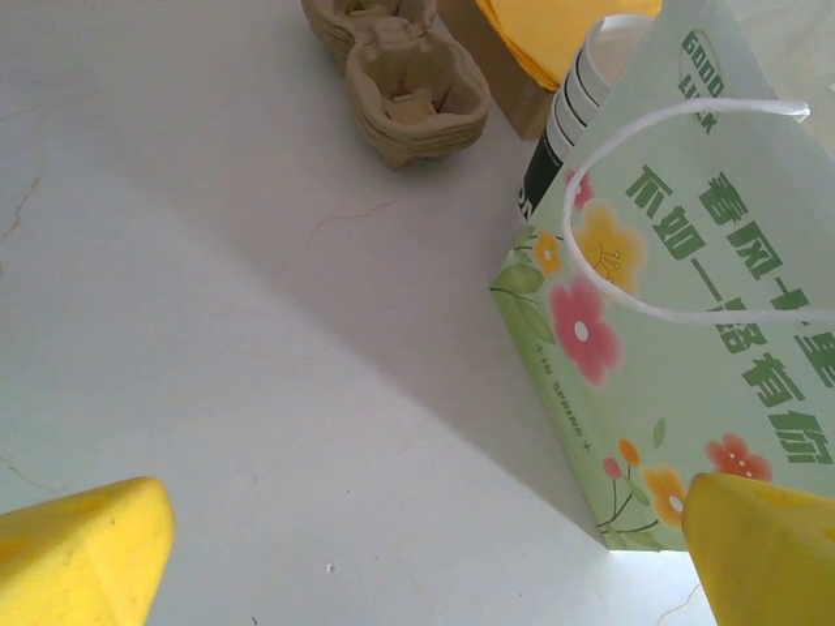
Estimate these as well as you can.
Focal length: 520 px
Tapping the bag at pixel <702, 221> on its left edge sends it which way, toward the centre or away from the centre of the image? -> Away from the centre.
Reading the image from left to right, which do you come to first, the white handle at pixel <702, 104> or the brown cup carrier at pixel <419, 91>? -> The brown cup carrier.
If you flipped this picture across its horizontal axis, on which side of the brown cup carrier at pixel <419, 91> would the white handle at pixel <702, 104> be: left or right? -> Right.
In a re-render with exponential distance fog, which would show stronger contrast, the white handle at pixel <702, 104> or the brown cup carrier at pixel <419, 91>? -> The white handle.
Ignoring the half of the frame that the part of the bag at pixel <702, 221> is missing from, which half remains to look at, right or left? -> Right.
